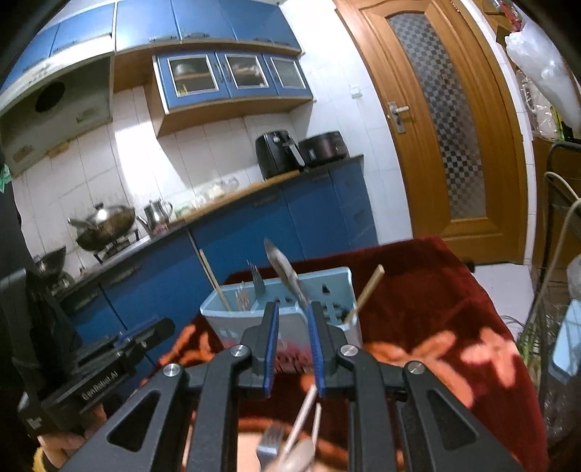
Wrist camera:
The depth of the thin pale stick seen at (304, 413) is 0.194 metres.
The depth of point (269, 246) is 0.269 metres.
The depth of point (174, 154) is 1.090 metres.
